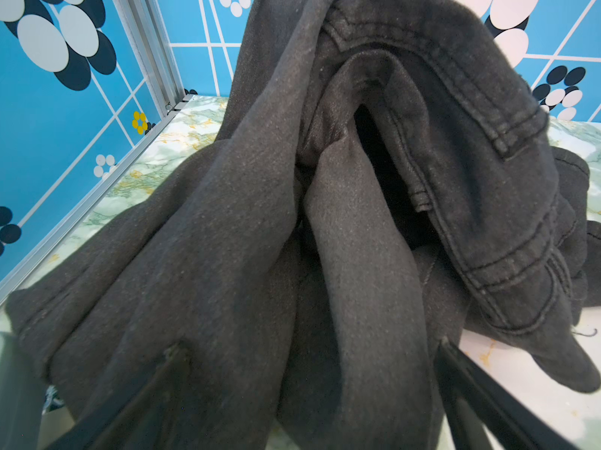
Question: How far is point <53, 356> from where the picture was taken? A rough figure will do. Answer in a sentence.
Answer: The estimated depth of point <53, 356> from the camera is 105 millimeters.

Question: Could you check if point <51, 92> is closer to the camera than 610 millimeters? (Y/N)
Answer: Y

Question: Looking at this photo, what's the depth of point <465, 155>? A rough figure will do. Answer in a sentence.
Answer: Point <465, 155> has a depth from the camera of 108 millimeters.

